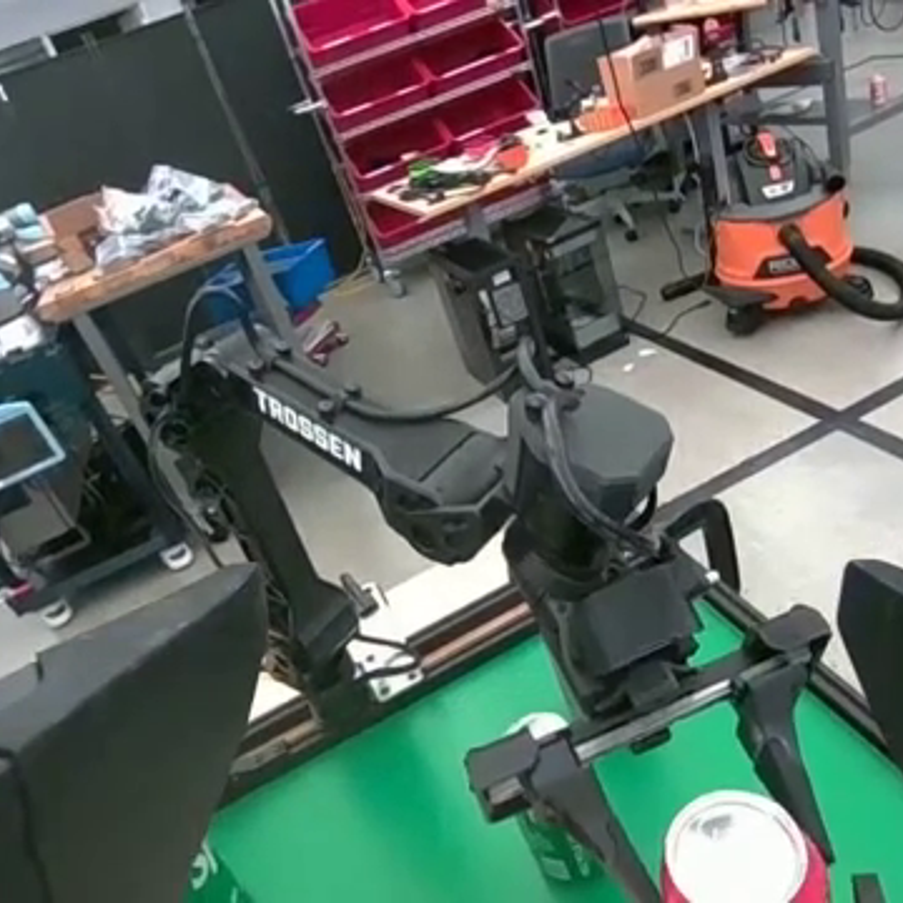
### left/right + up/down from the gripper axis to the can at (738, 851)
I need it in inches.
Right: 3.8 in / down: 8.2 in.

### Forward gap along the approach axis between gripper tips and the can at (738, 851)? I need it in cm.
15.3 cm.

